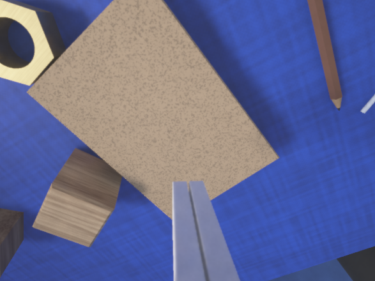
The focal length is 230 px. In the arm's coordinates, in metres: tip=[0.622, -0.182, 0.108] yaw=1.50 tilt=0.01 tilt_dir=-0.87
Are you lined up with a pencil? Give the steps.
Pencil: at (323, 39)
Going straight down, the gripper lands at: (176, 134)
Offset right in the image ≈ 0.085 m
Offset up in the image ≈ 0.051 m
Image right, in the arm's axes = (cos(yaw), sin(yaw)) = (cos(1.50), sin(1.50)) = (0.071, 0.997)
Image up, in the arm's axes = (-sin(yaw), cos(yaw)) = (-0.997, 0.071)
Move = offset right * image right + offset up * image up = 0.085 * (0.071, 0.997) + 0.051 * (-0.997, 0.071) = (-0.045, 0.088) m
New position = tip + move = (0.622, -0.182) + (-0.045, 0.088) = (0.577, -0.094) m
Length of the move = sqrt((-0.045)^2 + 0.088^2) = 0.099 m
Lined up (within 0.02 m)? 0.099 >= 0.02, so no
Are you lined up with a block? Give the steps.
Block: at (80, 199)
Going straight down, the gripper lands at: (176, 134)
Offset right in the image ≈ -0.057 m
Offset up in the image ≈ -0.030 m
Image right, in the arm's axes = (cos(yaw), sin(yaw)) = (cos(1.50), sin(1.50)) = (0.071, 0.997)
Image up, in the arm's axes = (-sin(yaw), cos(yaw)) = (-0.997, 0.071)
Move = offset right * image right + offset up * image up = -0.057 * (0.071, 0.997) + (-0.030) * (-0.997, 0.071) = (0.026, -0.059) m
New position = tip + move = (0.622, -0.182) + (0.026, -0.059) = (0.648, -0.241) m
Length of the move = sqrt(0.026^2 + (-0.059)^2) = 0.064 m
Lined up (within 0.02 m)? 0.064 >= 0.02, so no
